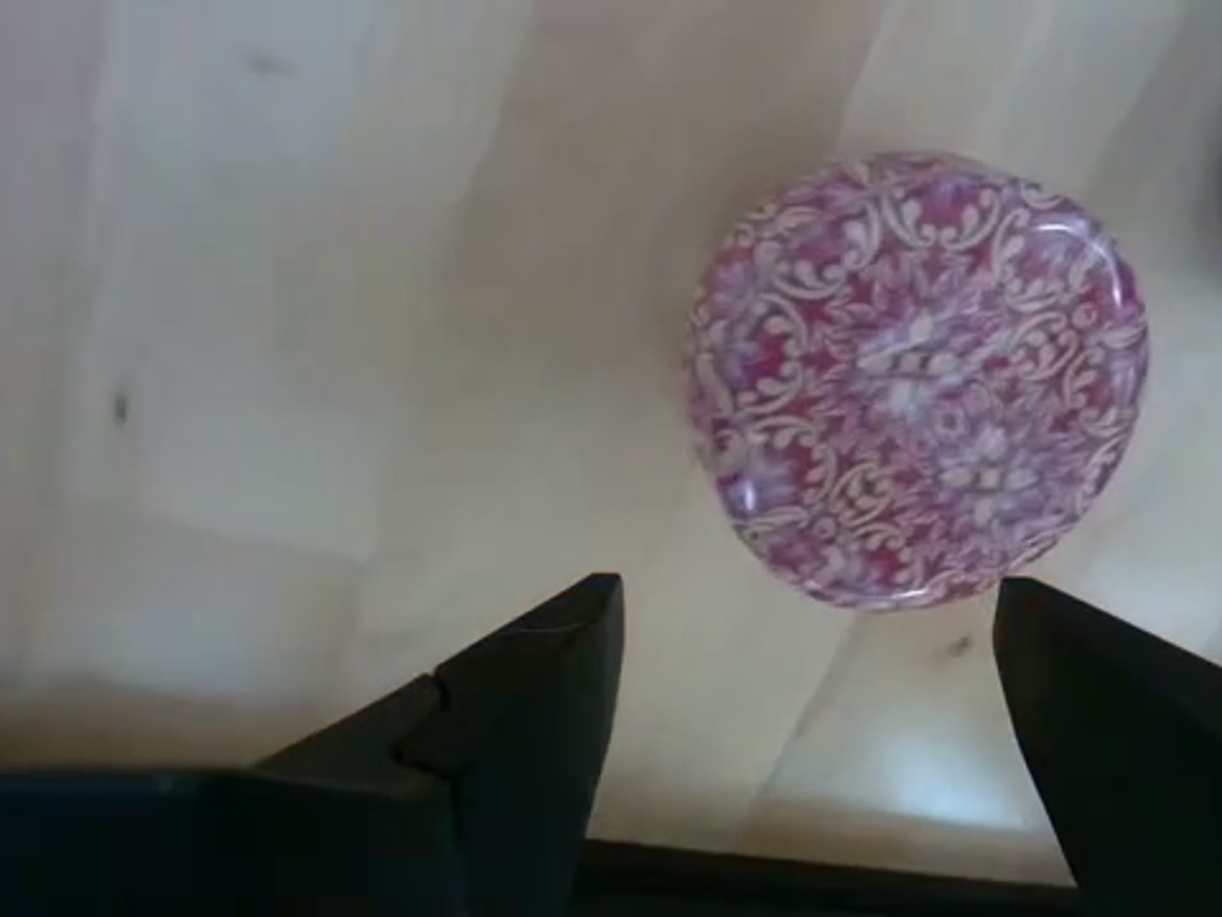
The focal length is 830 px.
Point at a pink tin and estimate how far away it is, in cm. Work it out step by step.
Location: (920, 378)
Edges: (917, 154), (917, 607)
Span in the image = 607 - 154 = 453 px
Real span ≈ 5.9 cm
Distance from the camera = focal length · real span / span in the image = 830 · 5.9 / 453 = 10.8 cm
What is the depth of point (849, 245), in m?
0.10
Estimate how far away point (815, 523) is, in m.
0.11
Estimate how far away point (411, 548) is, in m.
0.14
